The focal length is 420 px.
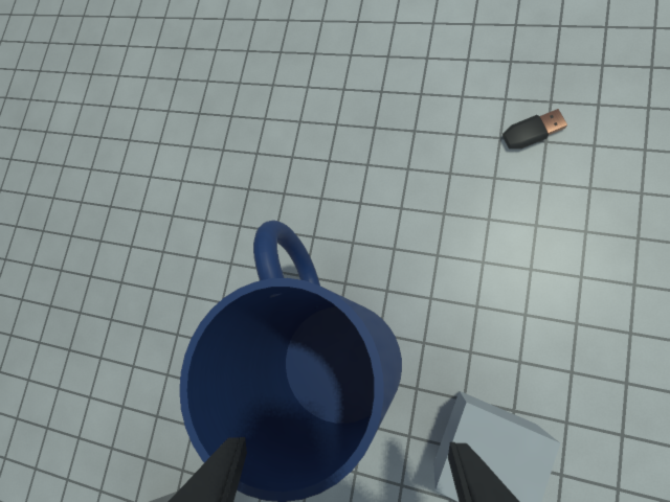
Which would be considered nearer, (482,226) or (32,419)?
(482,226)

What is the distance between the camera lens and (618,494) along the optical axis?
210mm

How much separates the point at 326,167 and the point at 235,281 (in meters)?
0.097

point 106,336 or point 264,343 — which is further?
point 106,336

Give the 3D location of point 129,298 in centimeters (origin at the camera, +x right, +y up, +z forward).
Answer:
(-14.2, -3.3, 28.9)

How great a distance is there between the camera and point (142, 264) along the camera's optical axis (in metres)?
0.293

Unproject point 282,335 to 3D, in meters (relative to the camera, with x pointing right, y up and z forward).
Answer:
(-0.030, -0.048, 0.236)

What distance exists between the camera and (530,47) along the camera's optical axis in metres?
0.265

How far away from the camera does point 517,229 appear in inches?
9.65

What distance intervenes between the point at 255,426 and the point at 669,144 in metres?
0.268

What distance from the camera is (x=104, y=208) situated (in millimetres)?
308

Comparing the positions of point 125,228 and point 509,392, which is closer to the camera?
point 509,392

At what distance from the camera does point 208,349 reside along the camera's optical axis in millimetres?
161

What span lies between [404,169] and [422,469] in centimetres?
17.6

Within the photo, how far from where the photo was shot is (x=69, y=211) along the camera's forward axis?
31.4cm

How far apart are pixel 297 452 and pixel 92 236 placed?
0.743 ft

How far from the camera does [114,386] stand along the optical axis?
0.279 m
